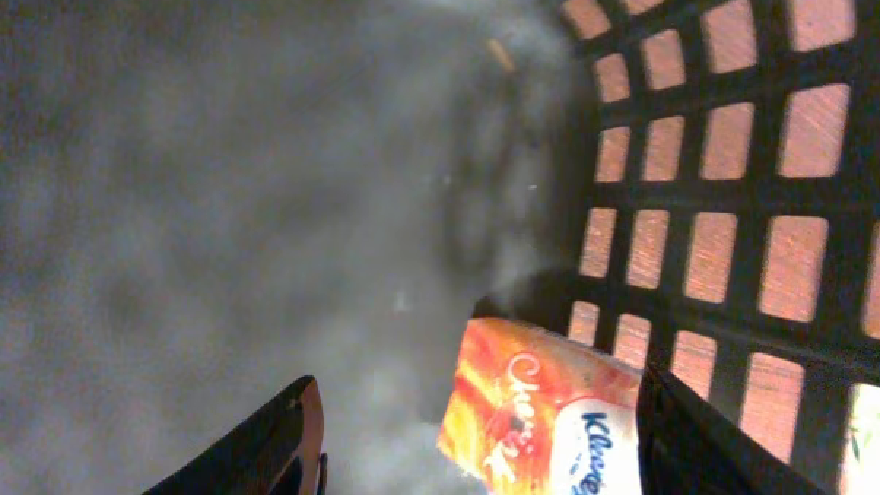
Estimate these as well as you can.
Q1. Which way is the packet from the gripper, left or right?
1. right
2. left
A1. 1

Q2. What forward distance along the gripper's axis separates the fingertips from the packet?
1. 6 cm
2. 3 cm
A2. 2

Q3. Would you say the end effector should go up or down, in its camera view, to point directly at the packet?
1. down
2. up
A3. 1

